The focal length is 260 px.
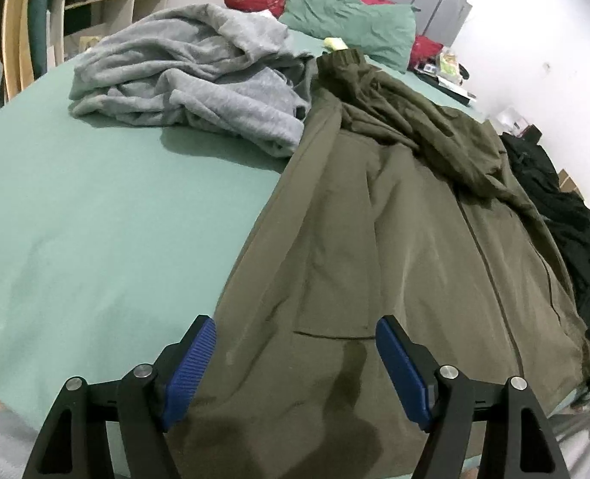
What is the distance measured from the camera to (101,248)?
0.503 feet

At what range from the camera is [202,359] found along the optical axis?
3.59 inches

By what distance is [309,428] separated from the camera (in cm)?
11.7

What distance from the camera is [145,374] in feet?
0.21

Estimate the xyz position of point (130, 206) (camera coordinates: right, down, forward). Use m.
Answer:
(-0.132, -0.027, 0.181)

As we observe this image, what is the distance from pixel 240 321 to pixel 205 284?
41 millimetres

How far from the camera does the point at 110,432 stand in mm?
89

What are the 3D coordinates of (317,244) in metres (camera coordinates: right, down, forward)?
(0.017, 0.004, 0.205)

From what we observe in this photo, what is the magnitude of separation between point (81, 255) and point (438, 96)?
1202mm

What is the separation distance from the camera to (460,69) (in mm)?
1070

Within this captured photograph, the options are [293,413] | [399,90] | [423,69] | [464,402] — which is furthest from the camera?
[423,69]

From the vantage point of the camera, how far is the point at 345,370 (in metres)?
0.14

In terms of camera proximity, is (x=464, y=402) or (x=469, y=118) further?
(x=469, y=118)

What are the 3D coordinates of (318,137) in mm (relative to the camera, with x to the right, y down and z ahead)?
(22, -100, 242)

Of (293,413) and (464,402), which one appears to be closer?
(464,402)

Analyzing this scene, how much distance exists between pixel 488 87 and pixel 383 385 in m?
2.44

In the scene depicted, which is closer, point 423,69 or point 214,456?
point 214,456

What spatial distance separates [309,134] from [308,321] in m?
0.18

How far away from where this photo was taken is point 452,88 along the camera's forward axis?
3.290 ft

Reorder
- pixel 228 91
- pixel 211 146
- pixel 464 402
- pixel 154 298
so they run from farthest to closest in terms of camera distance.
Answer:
pixel 211 146
pixel 228 91
pixel 154 298
pixel 464 402

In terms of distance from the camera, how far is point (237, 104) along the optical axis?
20.8 centimetres

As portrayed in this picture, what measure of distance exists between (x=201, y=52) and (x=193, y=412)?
332 mm

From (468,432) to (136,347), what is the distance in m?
0.16
